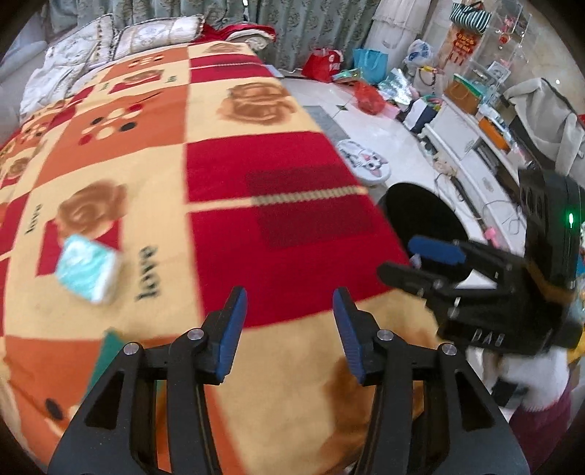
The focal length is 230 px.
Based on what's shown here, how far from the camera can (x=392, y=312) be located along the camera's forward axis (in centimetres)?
21.4

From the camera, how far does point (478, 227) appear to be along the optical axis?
1.12 m

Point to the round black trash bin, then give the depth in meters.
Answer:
[421,215], 0.401 meters

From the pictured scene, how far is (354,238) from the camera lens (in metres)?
0.25

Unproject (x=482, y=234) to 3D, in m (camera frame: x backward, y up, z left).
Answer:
(-1.102, 0.032, -1.297)

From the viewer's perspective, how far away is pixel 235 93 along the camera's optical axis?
0.39 metres

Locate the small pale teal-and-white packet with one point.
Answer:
(87, 268)

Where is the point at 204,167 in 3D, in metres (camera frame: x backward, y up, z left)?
(-0.266, 0.093, 0.110)

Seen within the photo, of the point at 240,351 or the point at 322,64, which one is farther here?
the point at 322,64

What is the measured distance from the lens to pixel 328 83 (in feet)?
5.69

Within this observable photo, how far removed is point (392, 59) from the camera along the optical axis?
145.6 cm

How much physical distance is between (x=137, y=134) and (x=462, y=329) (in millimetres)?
461

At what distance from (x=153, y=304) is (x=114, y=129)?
0.35 meters

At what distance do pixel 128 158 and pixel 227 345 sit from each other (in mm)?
321

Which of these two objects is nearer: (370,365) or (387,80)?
(370,365)

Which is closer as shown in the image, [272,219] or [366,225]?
[272,219]

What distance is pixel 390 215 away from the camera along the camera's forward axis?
0.31m

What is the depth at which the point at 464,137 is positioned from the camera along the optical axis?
1.12 m

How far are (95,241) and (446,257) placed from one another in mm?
368
